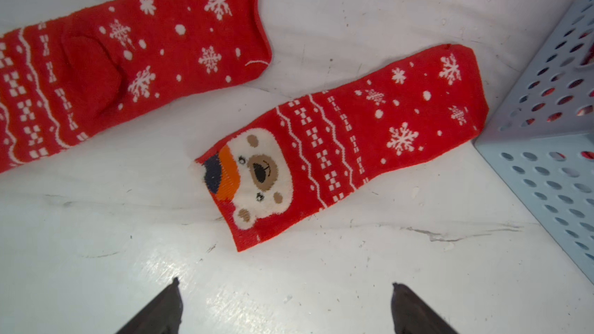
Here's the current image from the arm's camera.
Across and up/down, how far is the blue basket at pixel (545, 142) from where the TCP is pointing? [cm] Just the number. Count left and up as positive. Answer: (-16.8, +3.1)
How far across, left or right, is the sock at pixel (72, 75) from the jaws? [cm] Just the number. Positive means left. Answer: +13.9
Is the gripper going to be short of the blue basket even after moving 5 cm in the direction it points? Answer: yes
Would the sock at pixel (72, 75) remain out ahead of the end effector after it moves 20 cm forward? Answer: no
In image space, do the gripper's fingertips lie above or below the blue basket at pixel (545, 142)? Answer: below
